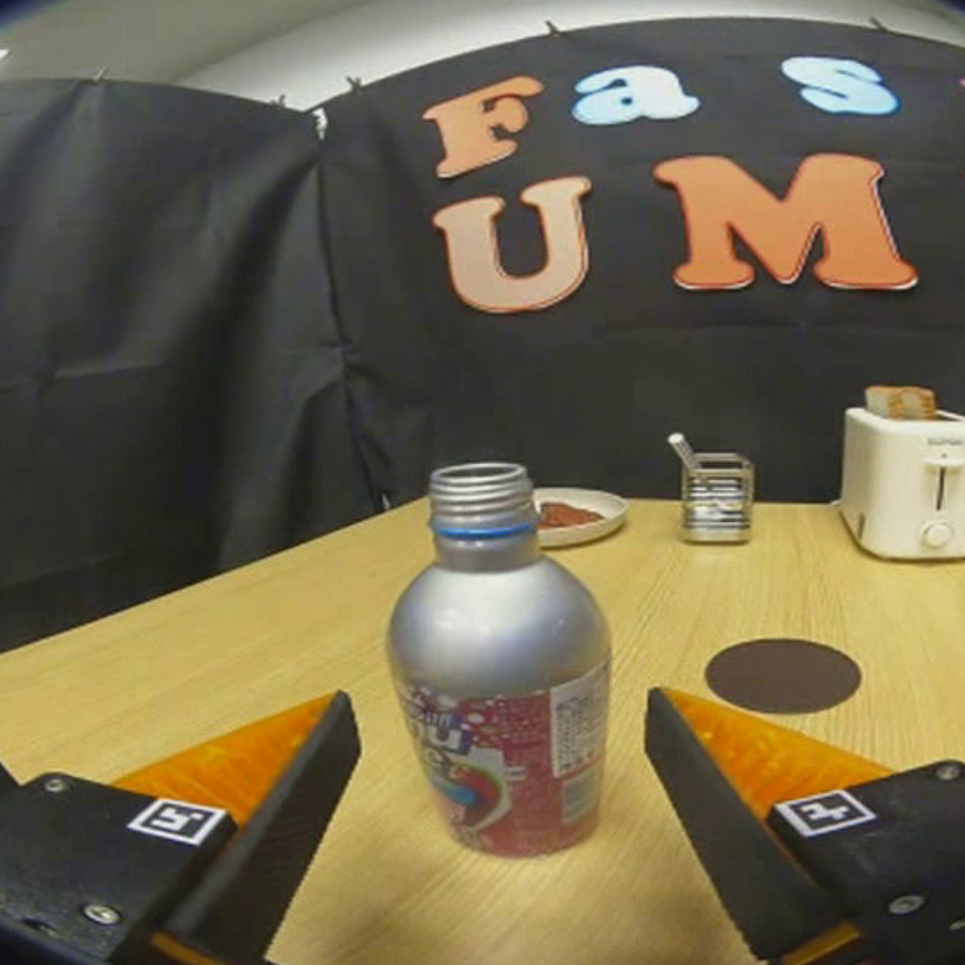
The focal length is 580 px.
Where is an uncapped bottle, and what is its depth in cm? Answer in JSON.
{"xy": [501, 673], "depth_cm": 15.8}
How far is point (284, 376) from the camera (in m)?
1.104
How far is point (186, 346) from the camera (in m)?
1.002
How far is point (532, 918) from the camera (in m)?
0.153
